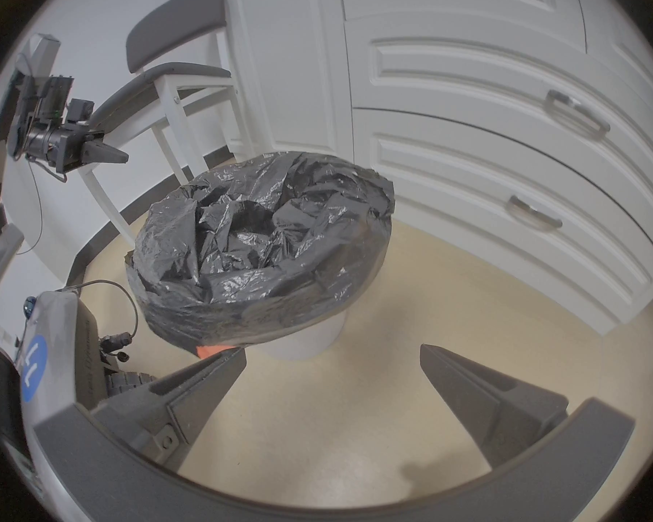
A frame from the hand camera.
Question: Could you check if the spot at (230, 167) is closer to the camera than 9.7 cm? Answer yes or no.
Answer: no

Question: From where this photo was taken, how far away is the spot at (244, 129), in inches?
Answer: It's about 21.1 in away.

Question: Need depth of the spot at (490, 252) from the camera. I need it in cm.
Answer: That's 32.8 cm.

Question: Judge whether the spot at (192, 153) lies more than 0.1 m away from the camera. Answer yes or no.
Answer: yes

